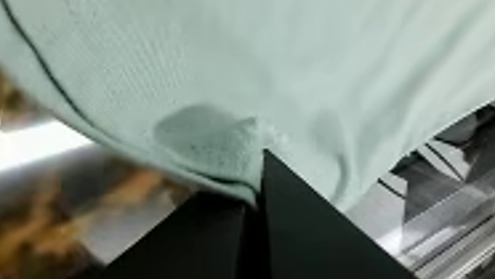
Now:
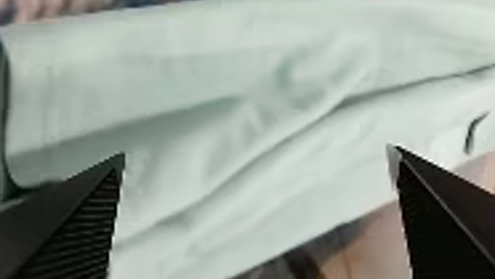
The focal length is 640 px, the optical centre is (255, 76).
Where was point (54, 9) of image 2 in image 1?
out of view
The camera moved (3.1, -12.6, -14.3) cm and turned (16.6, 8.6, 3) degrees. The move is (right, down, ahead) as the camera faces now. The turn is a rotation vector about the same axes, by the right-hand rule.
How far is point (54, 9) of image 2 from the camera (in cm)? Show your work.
In image 1: out of view, so can't triangulate
Depth by eye ~ 27.3 cm
